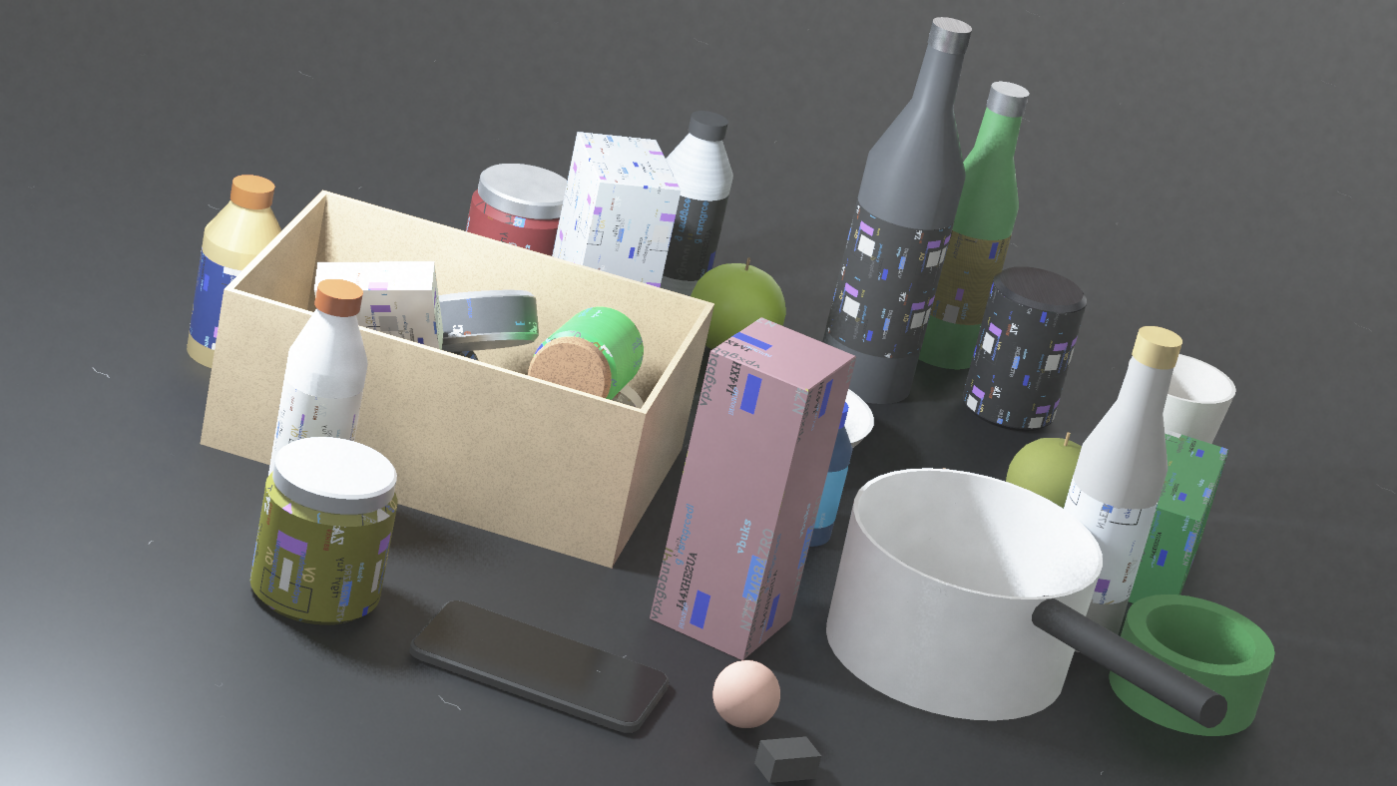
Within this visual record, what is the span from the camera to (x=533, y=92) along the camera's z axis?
301.2 centimetres

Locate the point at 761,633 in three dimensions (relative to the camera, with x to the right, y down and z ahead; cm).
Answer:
(4.2, 15.9, 220.6)

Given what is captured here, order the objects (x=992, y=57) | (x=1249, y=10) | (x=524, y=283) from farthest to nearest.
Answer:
(x=1249, y=10), (x=992, y=57), (x=524, y=283)

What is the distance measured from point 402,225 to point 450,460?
0.235 m

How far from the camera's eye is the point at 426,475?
2.272 meters

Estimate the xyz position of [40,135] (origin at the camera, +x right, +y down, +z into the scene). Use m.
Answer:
(-0.535, -0.210, 2.710)

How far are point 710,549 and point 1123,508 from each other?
28.7 centimetres

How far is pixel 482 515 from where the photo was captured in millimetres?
2274

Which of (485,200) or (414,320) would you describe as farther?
(485,200)

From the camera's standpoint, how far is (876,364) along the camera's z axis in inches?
100.94

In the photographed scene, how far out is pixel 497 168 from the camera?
2.585 metres

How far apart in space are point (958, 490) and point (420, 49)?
95.2cm

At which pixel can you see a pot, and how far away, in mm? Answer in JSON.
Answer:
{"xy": [974, 631], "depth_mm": 2152}

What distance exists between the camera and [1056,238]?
295.4 centimetres

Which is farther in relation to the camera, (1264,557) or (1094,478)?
(1264,557)

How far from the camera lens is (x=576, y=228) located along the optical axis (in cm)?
246.5

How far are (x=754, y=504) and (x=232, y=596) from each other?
13.40 inches

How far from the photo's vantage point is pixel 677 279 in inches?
105.28
